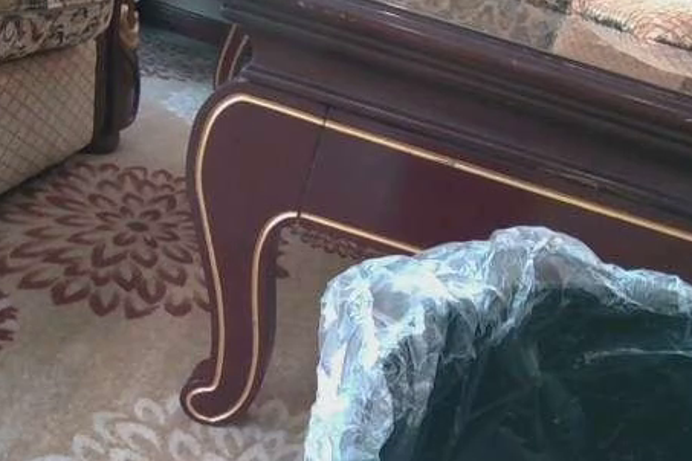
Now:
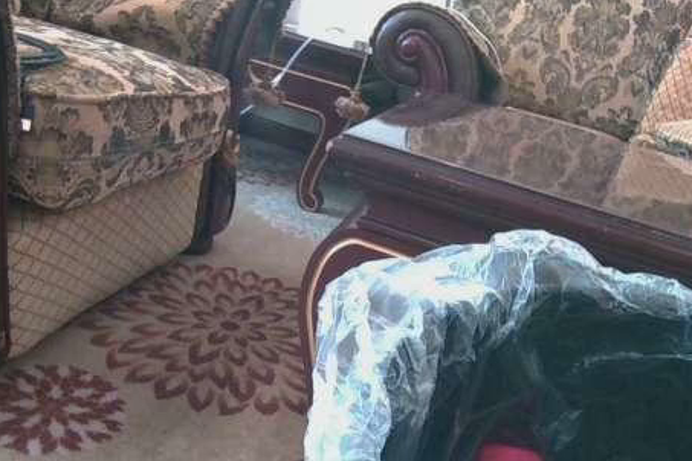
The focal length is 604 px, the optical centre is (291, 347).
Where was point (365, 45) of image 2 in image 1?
out of view
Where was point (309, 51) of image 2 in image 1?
out of view
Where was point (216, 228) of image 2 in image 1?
[121, 122]
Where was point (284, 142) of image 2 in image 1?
[201, 35]
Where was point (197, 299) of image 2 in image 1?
[102, 200]
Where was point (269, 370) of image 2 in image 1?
[181, 270]
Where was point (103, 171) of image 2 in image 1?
out of view
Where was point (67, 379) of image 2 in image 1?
out of view
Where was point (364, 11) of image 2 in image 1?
out of view
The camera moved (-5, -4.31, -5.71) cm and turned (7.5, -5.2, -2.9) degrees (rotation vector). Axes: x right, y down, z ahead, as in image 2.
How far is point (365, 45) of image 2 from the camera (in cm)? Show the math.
In image 1: out of view, so can't triangulate
Depth: about 172.5 cm
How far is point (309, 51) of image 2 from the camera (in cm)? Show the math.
In image 1: out of view, so can't triangulate
Depth: about 175.4 cm
